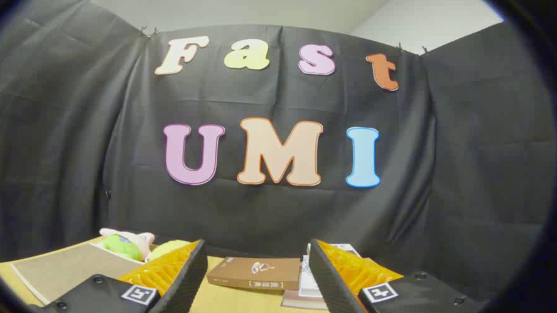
Hey, which is nearer the camera, the brown book seen at (254, 273) or the point at (346, 196)?
Options: the point at (346, 196) | the brown book seen at (254, 273)
Answer: the brown book seen at (254, 273)
For this image, determine the depth of the point at (134, 177).
Options: 21 in | 34 in
Answer: 34 in
Which lies at the greater depth: the point at (281, 116) or the point at (219, 268)?
Options: the point at (281, 116) | the point at (219, 268)
Answer: the point at (281, 116)
distance the brown book seen at (254, 273) and the point at (219, 268)
Options: 3 in | 5 in
Answer: 5 in
How far does the camera sit from the point at (365, 159)?
Options: 10 in | 35 in | 18 in
Answer: 35 in
How far is the point at (112, 187) from where the picture was taken?
Options: 63 in | 32 in
Answer: 32 in
Would you say the point at (236, 233) sits under 20 in away from the camera?
Options: Yes | No
Answer: No
